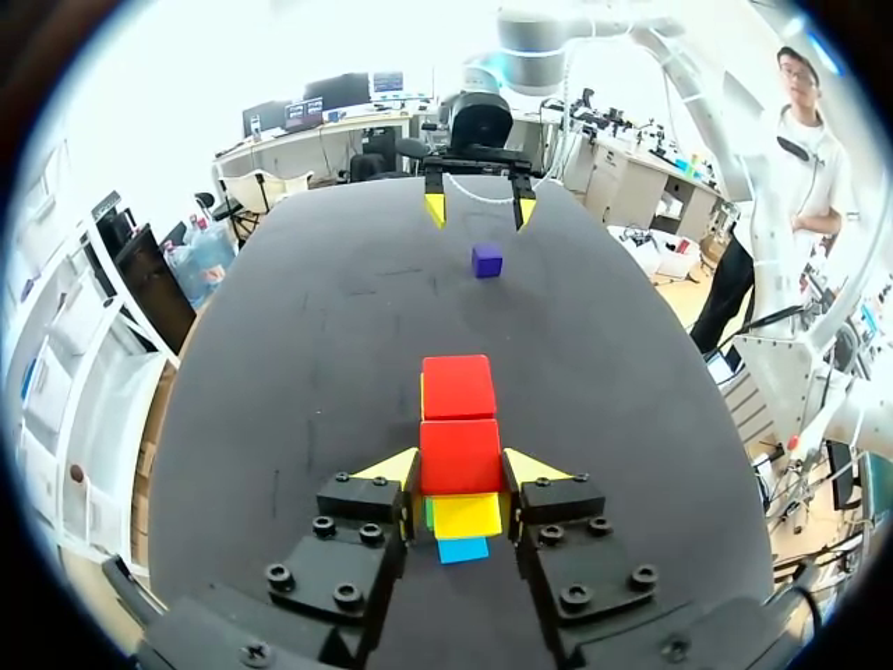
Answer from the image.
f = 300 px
Question: Report the depth value at the top red cube at (456,383). (in centimetres)
Answer: Roughly 12.6 centimeters.

Question: Find the true width of the top red cube at (456,383). (in centimetres)
Answer: 3.0 centimeters

Question: What's the distance from my viewpoint to the purple cube at (484,254)? (in centimetres)
Answer: Depth: 34.2 centimeters.

